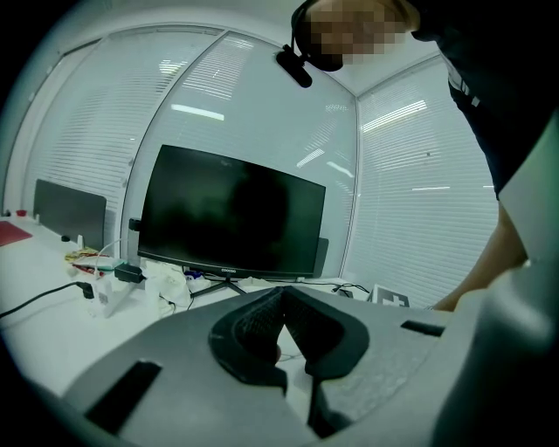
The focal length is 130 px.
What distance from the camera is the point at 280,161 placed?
0.63 meters

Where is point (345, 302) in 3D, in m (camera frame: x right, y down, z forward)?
(0.040, 0.049, 0.069)

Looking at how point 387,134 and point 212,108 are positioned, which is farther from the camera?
point 387,134

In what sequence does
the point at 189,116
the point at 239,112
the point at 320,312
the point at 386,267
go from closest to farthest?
the point at 320,312
the point at 189,116
the point at 239,112
the point at 386,267

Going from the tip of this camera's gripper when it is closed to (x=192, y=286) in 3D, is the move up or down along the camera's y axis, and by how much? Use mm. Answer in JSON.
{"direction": "down", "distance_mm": 161}

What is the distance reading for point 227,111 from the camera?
0.50 meters

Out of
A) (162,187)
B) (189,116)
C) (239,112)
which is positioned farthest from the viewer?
(239,112)

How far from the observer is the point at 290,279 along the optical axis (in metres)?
0.65

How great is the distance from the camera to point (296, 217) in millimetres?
467

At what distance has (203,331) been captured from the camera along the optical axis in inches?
1.72

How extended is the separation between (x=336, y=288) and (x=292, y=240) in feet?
1.36

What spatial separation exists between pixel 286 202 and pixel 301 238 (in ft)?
0.46

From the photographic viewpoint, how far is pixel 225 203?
0.39 metres

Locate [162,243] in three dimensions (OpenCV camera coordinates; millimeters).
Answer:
(-358, 63, 322)

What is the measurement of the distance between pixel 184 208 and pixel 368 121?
1352 mm

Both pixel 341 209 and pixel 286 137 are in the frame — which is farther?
pixel 341 209

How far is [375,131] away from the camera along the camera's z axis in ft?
2.46

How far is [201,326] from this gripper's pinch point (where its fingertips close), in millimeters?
77

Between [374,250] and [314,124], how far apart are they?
870mm

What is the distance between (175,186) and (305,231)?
457 mm

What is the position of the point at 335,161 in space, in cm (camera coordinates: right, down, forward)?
(36.9, -40.7, 78.7)

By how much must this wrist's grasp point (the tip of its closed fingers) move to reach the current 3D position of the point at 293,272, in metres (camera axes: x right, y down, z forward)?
(0.044, 0.132, 0.356)

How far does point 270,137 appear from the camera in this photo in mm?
602

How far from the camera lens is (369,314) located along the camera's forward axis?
0.05 m

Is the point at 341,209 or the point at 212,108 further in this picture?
the point at 341,209

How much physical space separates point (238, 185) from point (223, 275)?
0.35 meters

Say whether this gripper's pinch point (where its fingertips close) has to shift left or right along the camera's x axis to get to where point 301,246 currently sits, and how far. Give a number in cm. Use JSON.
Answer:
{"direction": "right", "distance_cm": 7.2}
